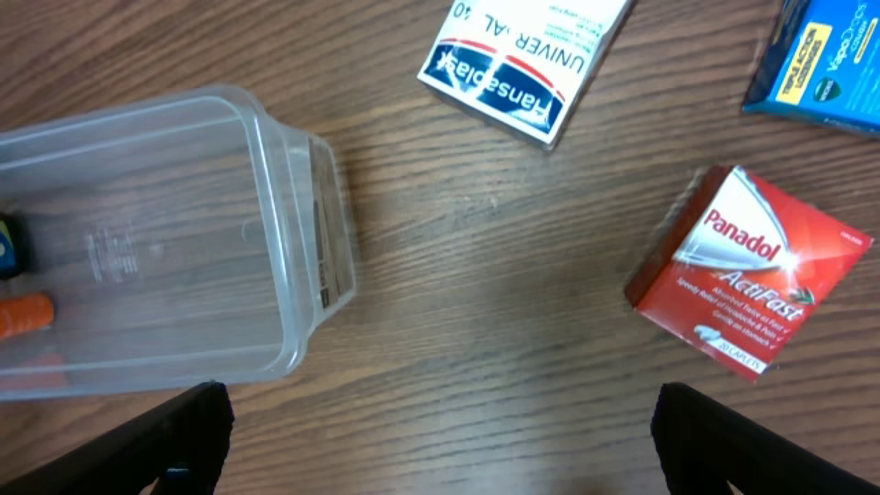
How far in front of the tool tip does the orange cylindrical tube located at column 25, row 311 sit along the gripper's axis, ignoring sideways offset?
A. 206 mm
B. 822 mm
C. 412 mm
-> A
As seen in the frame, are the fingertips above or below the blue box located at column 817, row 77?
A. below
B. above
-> A
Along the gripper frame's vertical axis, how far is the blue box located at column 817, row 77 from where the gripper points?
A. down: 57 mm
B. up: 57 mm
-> B
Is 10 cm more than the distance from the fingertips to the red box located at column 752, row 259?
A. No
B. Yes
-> A
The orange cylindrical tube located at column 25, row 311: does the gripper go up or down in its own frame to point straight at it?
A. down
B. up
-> A
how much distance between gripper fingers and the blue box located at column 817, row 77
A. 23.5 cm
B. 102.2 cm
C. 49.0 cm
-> A
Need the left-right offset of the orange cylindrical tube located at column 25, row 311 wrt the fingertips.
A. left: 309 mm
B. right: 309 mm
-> A
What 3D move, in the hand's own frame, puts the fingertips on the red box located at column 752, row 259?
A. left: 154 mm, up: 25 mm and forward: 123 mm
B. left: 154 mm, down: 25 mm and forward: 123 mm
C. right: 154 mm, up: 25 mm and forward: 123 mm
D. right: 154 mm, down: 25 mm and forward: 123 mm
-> D
